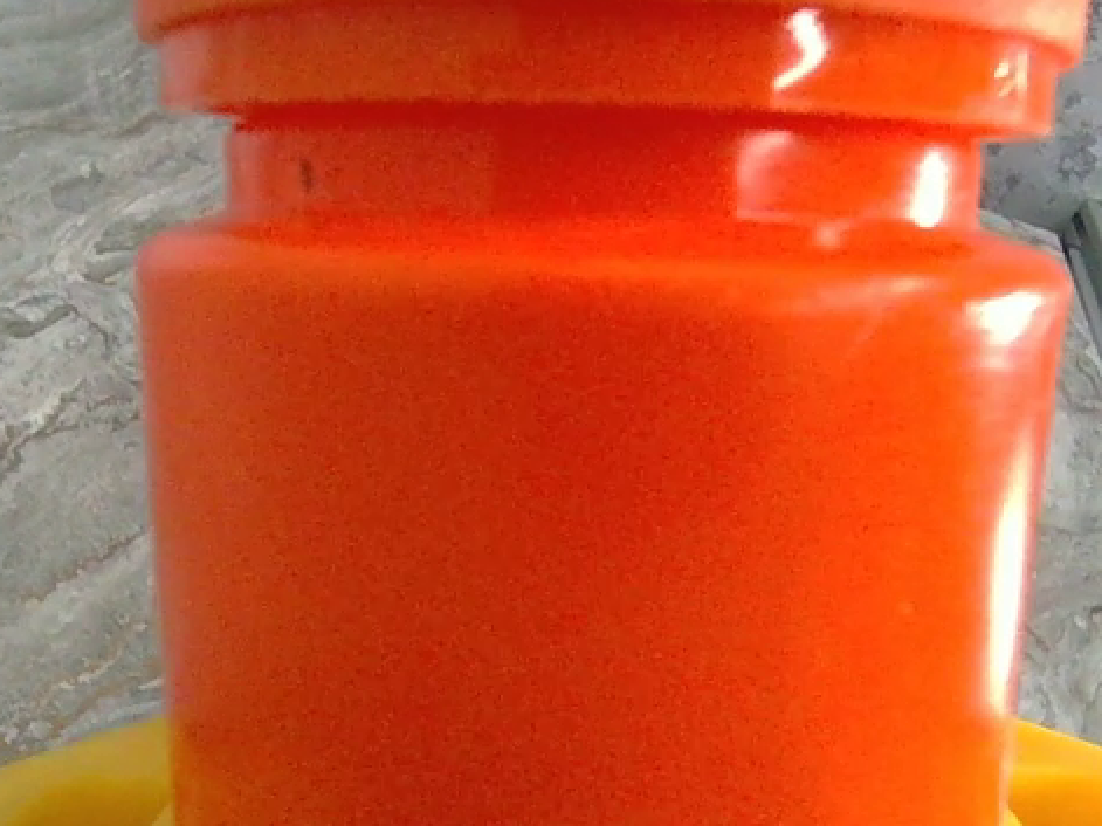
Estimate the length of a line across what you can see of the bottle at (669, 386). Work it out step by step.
Actual size ≈ 5.4 cm
Endpoints: (146, 386), (1054, 386)
Apparent size = 1054 − 146 = 908 px
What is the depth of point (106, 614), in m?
0.279
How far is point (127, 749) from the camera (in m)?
0.073
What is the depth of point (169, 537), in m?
0.055
